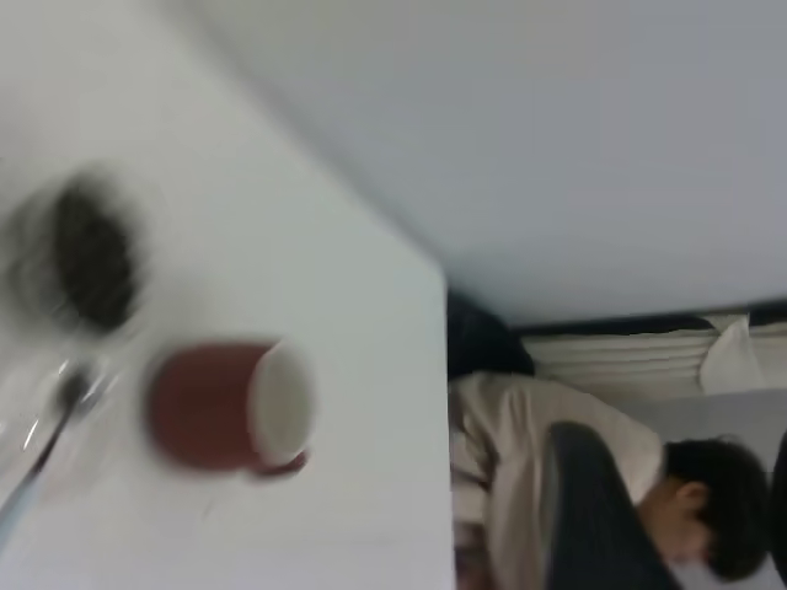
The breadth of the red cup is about 0.109 metres.
